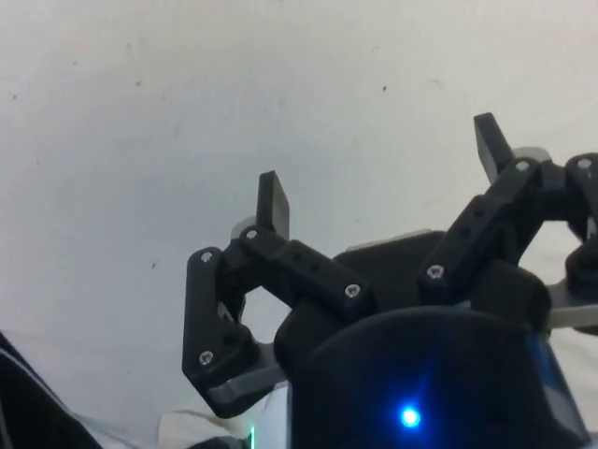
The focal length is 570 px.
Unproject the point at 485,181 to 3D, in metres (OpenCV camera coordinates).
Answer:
(0.180, -0.051, 0.557)

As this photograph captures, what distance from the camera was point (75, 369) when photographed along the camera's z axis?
771mm

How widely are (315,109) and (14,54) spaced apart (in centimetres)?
25.1

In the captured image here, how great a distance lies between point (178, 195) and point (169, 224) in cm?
4.2

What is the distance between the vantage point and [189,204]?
0.575 metres

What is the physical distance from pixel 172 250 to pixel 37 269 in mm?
156

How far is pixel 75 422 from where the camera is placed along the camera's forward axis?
2.874 feet

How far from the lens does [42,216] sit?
23.06 inches

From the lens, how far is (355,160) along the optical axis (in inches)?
21.28

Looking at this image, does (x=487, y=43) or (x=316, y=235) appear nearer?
(x=487, y=43)

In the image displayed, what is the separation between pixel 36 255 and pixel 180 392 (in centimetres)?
29.9

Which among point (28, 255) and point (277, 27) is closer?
point (277, 27)

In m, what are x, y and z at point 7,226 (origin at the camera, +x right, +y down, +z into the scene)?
(-0.305, -0.008, 0.594)

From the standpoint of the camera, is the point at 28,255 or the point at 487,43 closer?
the point at 487,43

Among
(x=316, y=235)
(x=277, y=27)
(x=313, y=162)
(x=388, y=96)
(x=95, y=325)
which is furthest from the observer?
(x=95, y=325)

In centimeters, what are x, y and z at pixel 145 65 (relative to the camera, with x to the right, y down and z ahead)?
(-12.9, -14.0, 47.4)

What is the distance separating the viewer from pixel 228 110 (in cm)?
50.3

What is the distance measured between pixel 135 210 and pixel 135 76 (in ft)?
0.495

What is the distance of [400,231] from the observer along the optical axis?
0.603 m

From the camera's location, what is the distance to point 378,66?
0.476 meters

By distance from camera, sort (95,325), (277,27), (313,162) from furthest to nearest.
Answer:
(95,325) > (313,162) > (277,27)

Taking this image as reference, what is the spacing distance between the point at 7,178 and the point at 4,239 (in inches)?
3.46

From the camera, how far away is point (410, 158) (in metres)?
0.539
